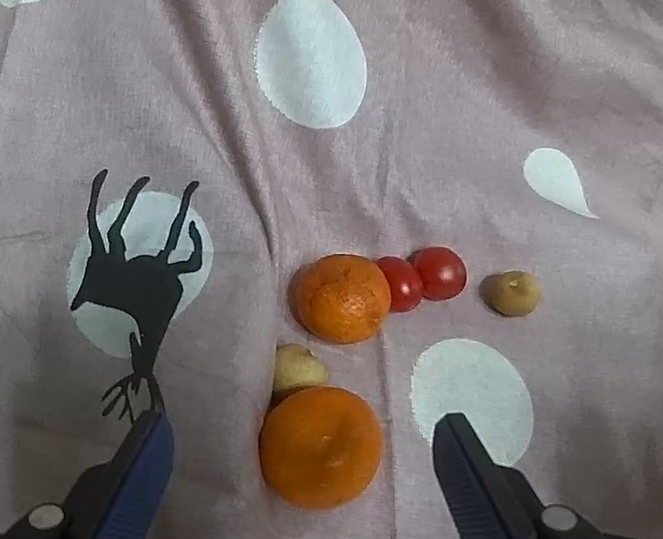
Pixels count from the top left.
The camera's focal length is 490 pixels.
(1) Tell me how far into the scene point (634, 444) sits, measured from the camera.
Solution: Approximately 21.8 centimetres.
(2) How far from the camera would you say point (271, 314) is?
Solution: Approximately 18.3 centimetres.
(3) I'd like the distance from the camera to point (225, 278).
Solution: Approximately 17.7 centimetres.
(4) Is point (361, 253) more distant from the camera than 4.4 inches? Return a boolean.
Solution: True
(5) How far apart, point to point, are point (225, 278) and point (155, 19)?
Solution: Approximately 13.1 centimetres.
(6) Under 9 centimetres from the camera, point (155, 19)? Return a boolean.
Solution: False
